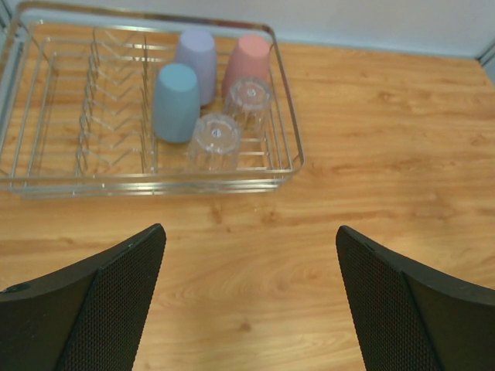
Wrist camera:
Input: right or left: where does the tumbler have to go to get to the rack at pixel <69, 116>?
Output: Left
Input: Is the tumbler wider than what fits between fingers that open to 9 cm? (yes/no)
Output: No
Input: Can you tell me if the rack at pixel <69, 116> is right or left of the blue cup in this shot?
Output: Left
